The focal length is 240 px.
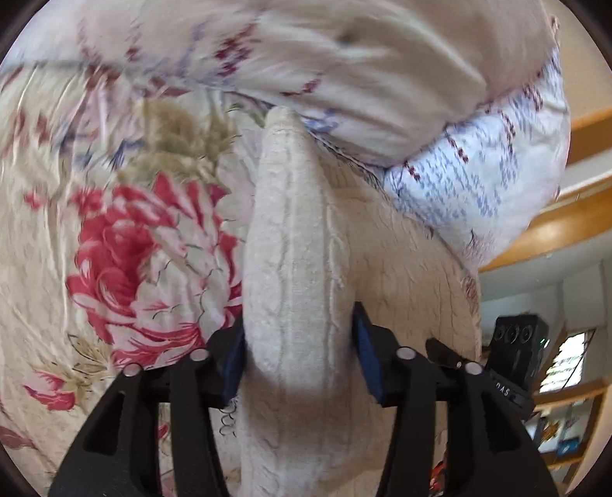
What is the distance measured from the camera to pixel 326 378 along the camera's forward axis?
0.087 m

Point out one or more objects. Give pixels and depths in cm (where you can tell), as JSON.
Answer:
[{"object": "floral bedspread", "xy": [122, 250], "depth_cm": 8.8}, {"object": "cream garment", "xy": [292, 238], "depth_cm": 9.9}, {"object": "pillows", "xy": [382, 76], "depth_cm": 12.4}, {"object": "shelves", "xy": [569, 416]}]

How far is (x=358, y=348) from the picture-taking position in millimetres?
97

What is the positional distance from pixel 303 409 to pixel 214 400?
3.9 centimetres

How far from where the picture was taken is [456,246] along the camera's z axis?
0.347 metres

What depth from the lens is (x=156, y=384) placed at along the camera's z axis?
0.061 meters

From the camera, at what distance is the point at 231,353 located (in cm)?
7.9

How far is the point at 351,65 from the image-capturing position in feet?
0.376

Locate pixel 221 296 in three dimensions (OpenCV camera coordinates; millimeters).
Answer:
(-44, 25, 118)

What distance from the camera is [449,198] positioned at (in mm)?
254

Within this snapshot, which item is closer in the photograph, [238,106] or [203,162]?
[203,162]

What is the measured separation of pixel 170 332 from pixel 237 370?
0.042 m

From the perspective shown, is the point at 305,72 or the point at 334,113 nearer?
the point at 305,72

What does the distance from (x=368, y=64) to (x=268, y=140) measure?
8.2 centimetres

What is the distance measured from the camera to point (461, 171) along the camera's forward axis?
229 mm

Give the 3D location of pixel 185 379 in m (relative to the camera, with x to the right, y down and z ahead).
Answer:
(-0.039, 0.042, 0.061)

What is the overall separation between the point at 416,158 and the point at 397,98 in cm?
11.7

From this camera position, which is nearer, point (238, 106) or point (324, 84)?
point (324, 84)
